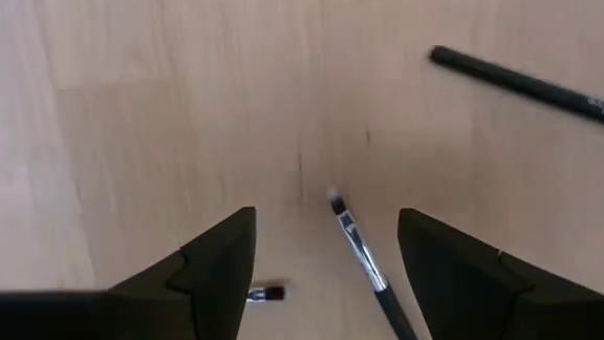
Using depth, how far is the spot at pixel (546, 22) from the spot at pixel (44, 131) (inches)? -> It comes to 6.8 in.
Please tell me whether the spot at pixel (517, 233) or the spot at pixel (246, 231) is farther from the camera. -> The spot at pixel (517, 233).
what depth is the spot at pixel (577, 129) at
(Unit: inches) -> Around 4.3 in.
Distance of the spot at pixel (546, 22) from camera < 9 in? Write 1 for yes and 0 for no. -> 1
